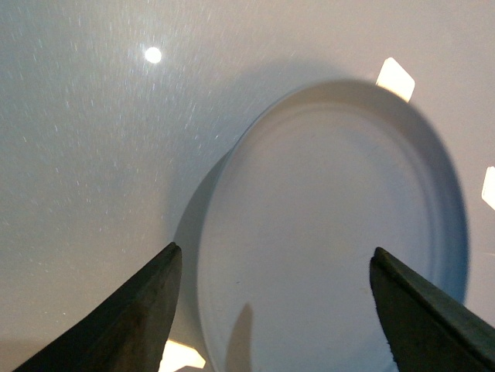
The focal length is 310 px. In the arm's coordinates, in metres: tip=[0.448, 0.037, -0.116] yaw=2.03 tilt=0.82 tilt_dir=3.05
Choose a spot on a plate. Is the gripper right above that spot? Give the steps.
Plate: pixel (332, 233)
Spot straight below the gripper: (203, 247)
Error right in the picture ~ 0.080 m
Error up in the picture ~ 0.008 m
Picture right, in the arm's axes = (cos(yaw), sin(yaw)) = (cos(2.03), sin(2.03)) = (-0.443, 0.896)
Picture up, in the arm's axes = (-sin(yaw), cos(yaw)) = (-0.896, -0.443)
Move = error right * picture right + error up * picture up = 0.080 * (-0.443, 0.896) + 0.008 * (-0.896, -0.443) = (-0.043, 0.068) m
Goal = tip + move = (0.448, 0.037) + (-0.043, 0.068) = (0.405, 0.105) m
Distance to move = sqrt((-0.043)**2 + 0.068**2) = 0.080 m
Lined up (within 0.02 m)? 0.080 >= 0.02, so no
